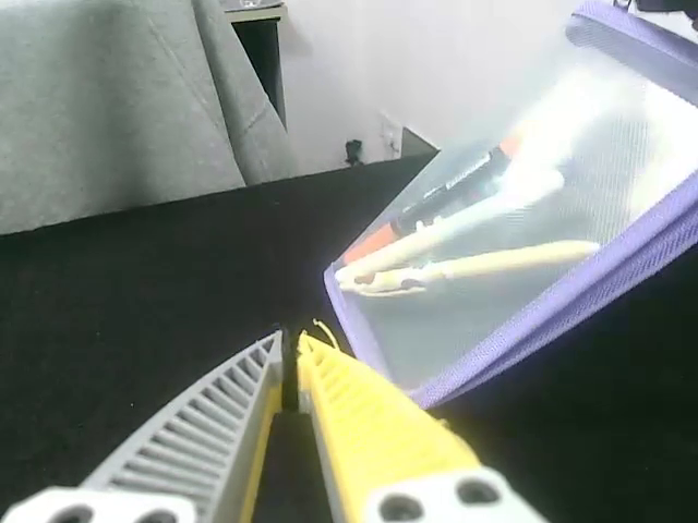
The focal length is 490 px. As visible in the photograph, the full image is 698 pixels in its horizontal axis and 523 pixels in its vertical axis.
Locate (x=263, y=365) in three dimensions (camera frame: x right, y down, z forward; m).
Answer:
(-0.018, 0.027, 0.121)

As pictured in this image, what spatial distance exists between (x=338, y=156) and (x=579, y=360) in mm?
1732

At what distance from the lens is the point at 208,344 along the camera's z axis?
11.99 inches

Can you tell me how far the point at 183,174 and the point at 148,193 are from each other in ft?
0.125

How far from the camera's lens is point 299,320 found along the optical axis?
0.320 meters

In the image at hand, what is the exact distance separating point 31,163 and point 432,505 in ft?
1.516

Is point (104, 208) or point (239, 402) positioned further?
point (104, 208)

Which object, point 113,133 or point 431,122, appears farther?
point 431,122

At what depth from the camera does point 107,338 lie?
31.5cm

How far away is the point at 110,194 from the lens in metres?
0.469

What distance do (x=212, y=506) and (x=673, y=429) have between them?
0.827 ft

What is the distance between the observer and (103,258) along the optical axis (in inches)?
15.25

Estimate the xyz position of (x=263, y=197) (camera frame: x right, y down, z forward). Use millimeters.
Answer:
(-68, -53, 460)

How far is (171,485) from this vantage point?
0.079 metres

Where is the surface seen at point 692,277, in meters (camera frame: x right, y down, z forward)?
(0.241, 0.015, 0.337)

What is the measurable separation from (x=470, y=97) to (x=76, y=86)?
3.724 ft

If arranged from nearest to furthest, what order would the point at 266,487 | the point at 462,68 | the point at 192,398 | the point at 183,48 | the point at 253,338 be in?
the point at 192,398 < the point at 266,487 < the point at 253,338 < the point at 183,48 < the point at 462,68

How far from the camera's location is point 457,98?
55.40 inches

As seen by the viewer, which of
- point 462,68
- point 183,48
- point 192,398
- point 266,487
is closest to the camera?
point 192,398

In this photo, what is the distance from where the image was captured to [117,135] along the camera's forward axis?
449mm

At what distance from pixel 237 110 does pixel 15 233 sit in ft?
0.746

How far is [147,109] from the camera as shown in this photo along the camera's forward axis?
17.72 inches

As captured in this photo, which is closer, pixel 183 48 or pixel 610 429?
pixel 610 429
